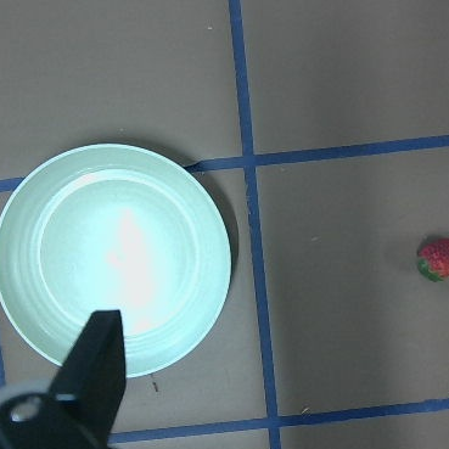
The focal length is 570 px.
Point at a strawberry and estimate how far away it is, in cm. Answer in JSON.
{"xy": [436, 258], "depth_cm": 47.1}
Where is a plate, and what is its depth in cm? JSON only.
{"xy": [110, 226], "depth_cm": 48.8}
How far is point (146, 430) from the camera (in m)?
0.512
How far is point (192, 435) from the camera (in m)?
0.513
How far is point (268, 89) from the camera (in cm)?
48.2
